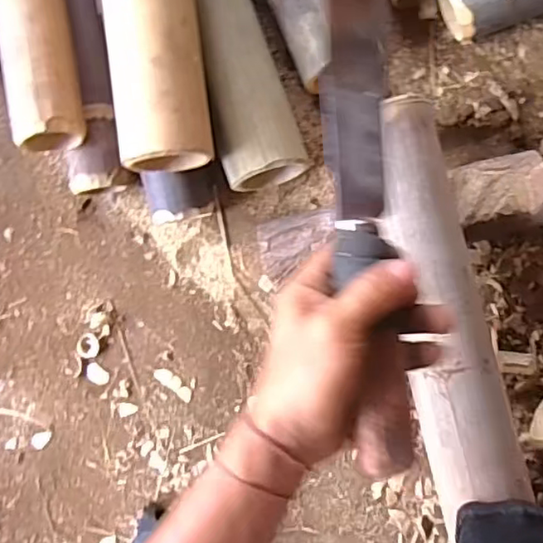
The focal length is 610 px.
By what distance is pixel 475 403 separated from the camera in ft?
1.567

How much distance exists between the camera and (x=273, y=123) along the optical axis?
533mm

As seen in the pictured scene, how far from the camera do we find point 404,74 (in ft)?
1.918

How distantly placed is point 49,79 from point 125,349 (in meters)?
0.279

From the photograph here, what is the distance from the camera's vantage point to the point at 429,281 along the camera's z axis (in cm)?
47.3

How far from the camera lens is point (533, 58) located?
56.2 cm

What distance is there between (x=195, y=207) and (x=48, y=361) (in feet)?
0.780

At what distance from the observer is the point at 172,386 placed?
637 mm

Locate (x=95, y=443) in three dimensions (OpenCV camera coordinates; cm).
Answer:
(-17.6, 17.0, 65.7)

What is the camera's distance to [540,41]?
558mm

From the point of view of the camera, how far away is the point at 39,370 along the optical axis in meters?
0.670

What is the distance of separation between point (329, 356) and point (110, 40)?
0.348 metres

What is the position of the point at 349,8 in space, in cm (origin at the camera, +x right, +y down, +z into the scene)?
(5.0, -16.7, 36.2)

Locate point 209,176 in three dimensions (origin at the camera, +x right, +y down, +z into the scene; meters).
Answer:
(-0.060, -0.100, 0.614)

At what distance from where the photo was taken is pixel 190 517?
1.052 feet
